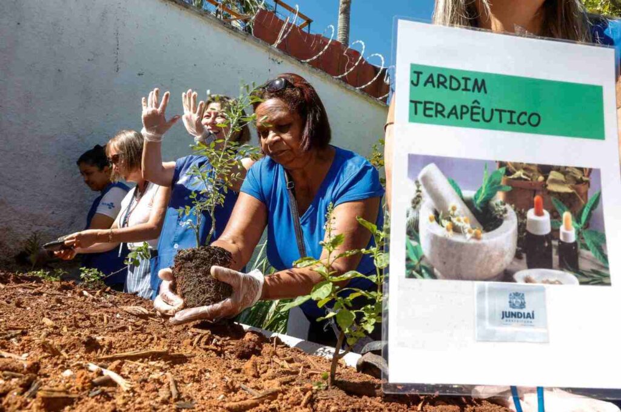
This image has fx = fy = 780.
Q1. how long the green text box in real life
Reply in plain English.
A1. The maximum extent of the green text box is roughly 197 millimetres.

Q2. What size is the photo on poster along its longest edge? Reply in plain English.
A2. Tip to tip, the photo on poster measures about 197 millimetres.

